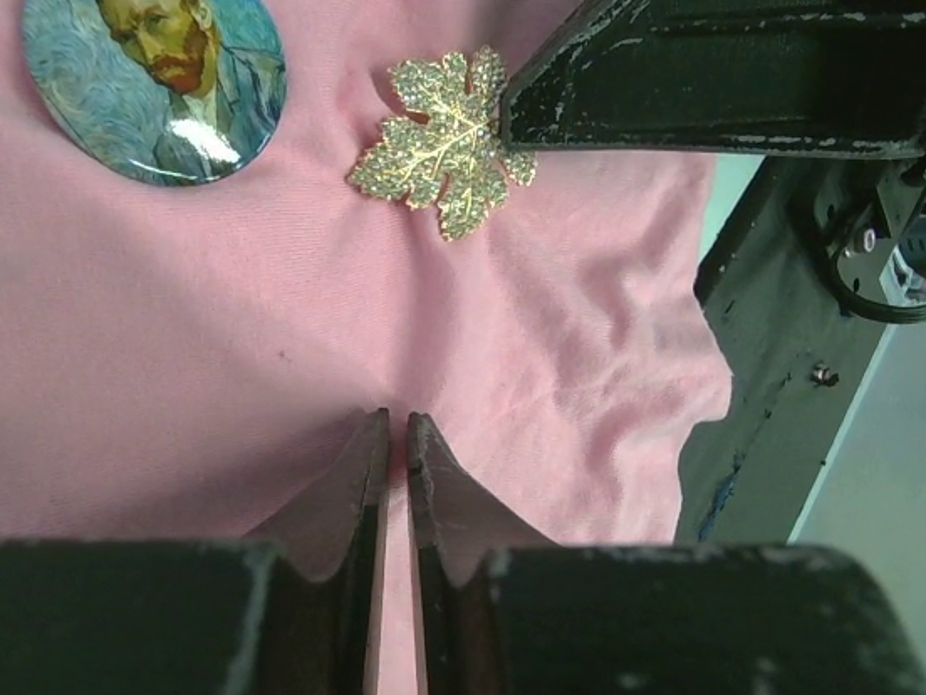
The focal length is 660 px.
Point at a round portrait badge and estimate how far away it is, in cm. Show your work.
Position in the image: (153, 49)
Endpoints: (29, 65), (284, 65)
Apparent span = 284 - 29 = 255 px
Real span ≈ 4.4 cm
Distance = focal length × real span / apparent span = 660 × 4.4 / 255 = 11.4 cm
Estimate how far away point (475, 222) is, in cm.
15.5
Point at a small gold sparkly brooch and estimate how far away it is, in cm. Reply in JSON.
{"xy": [436, 161], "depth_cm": 14.7}
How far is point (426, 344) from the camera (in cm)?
15.3
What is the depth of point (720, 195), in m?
0.225
